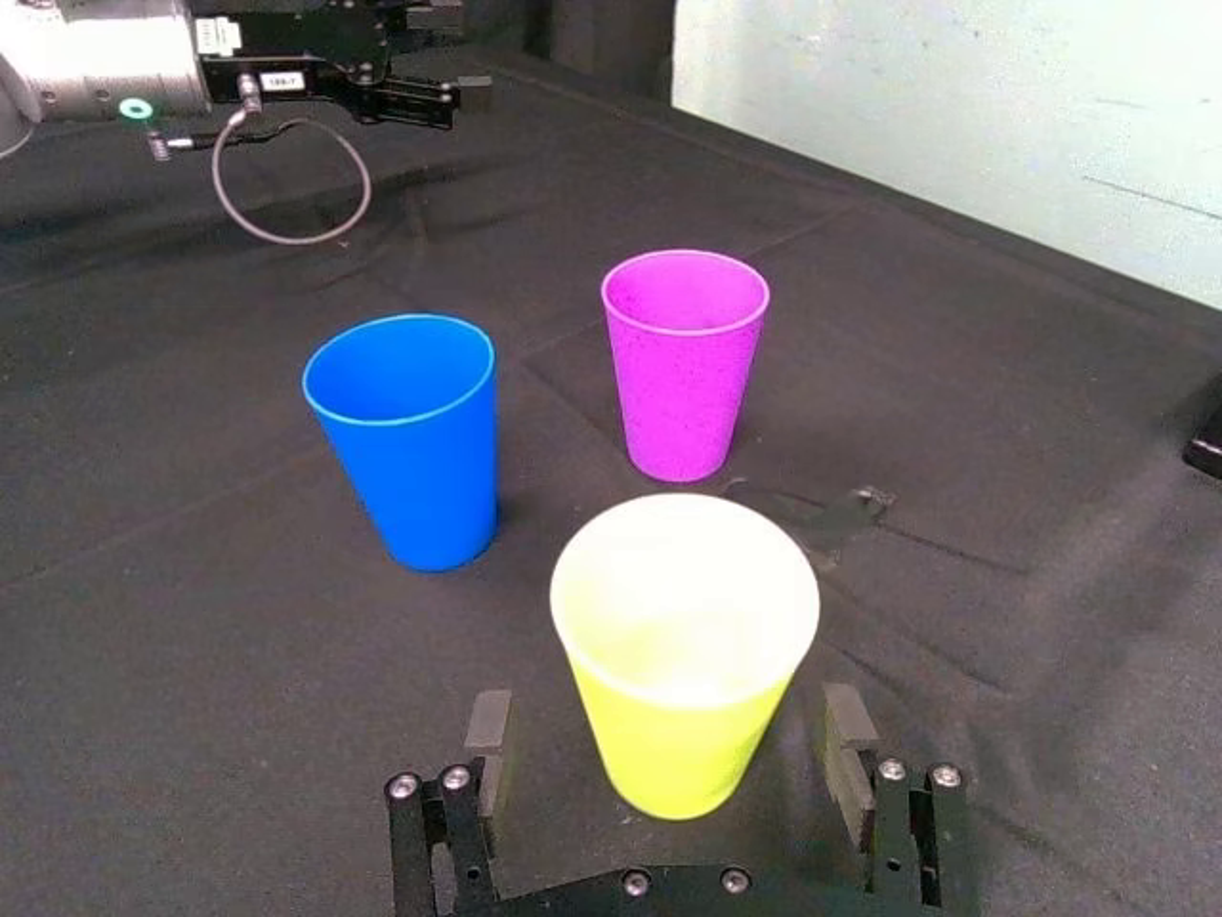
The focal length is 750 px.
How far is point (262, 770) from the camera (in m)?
0.23
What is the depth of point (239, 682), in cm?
25.6
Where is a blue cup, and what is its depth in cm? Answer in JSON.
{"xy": [401, 390], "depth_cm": 28.7}
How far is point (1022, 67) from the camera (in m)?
0.69
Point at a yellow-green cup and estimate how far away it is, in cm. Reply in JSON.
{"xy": [684, 597], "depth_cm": 21.7}
